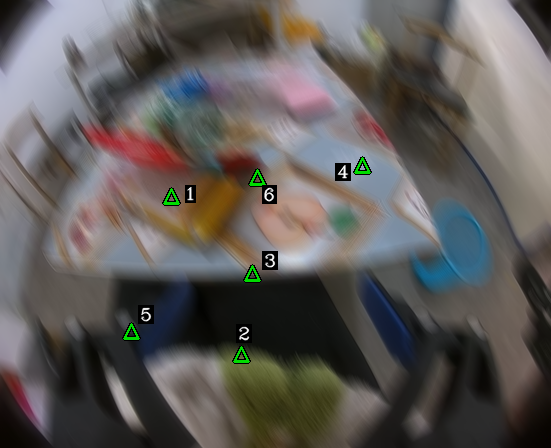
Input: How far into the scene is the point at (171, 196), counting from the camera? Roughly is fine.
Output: ~18 cm
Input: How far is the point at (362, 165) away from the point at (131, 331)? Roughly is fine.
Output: ~26 cm
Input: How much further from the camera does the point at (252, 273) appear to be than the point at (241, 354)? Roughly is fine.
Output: ~3 cm
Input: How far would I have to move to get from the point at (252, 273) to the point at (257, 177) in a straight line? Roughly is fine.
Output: ~11 cm
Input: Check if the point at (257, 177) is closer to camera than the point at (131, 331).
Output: no
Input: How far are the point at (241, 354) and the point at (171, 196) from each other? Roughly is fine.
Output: ~15 cm
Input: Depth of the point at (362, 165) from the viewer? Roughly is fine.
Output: ~24 cm
